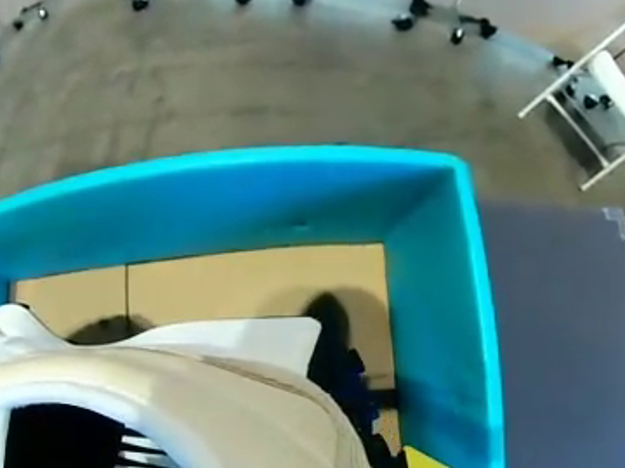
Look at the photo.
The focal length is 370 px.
How far is the point at (217, 120) from the point at (480, 448), in feet? Roughly is fine. Say it as you would aloud.
Answer:
four feet
Looking at this photo, would you say the point at (523, 35) is nearer to the camera than the point at (217, 120)? True or false?
Answer:
false
Work out how far the point at (502, 115) is from the camera's viewpoint. Report lengths in feet. Roughly is fine. Say it as you would aloud.
Answer:
four feet
I'd like the distance from the camera to the point at (469, 130). Report lengths in feet. Roughly is fine. Say it as you would aloud.
Answer:
four feet
does the camera sit more than 0.7 feet from the point at (480, 448)
True or false?
Answer:
false
Given the point at (89, 217) and the point at (469, 442), return the one closer to the camera.
Answer:
the point at (469, 442)
